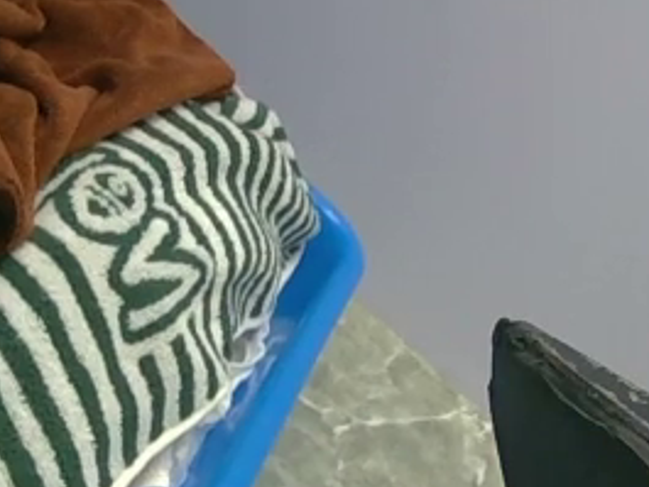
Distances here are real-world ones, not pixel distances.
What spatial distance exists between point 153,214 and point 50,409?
8.9 centimetres

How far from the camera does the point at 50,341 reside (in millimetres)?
309

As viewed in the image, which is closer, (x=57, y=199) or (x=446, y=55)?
(x=57, y=199)

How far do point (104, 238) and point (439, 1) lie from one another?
0.435 meters

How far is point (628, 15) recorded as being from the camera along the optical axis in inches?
26.52

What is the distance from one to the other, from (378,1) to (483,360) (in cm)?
30.8

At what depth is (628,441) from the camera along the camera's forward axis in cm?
9.9

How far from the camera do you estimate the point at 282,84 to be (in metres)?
0.754

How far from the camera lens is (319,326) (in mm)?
518

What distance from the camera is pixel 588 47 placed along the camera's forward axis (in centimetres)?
68.8

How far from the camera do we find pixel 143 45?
425mm

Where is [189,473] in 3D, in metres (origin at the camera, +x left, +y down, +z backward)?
(0.057, 0.096, -0.400)

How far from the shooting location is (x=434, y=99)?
0.730 m

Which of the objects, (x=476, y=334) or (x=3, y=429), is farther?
(x=476, y=334)

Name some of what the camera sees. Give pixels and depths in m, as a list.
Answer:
- brown towel (37, 69): 0.373 m
- striped towel (104, 338): 0.325 m

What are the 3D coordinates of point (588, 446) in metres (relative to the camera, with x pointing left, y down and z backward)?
(-0.029, 0.023, -0.110)

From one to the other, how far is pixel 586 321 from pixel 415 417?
0.156 metres
